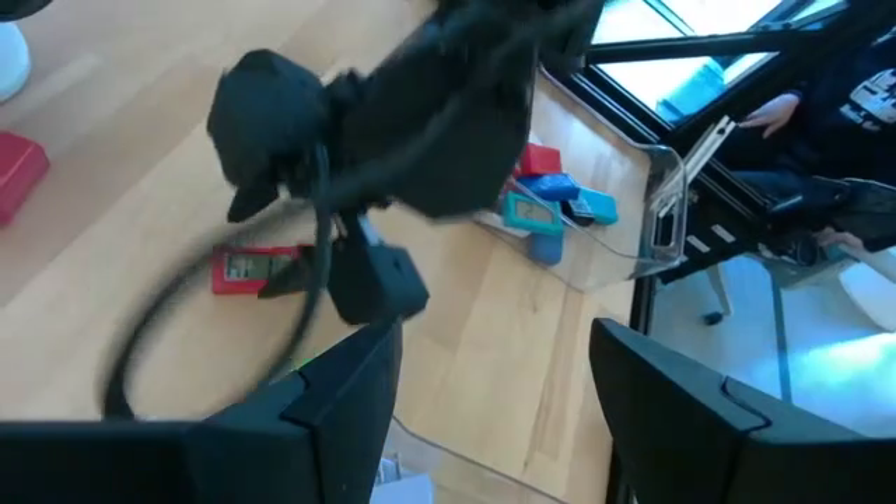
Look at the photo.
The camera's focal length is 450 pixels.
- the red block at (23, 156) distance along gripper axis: 188mm
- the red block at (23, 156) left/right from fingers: 279mm left
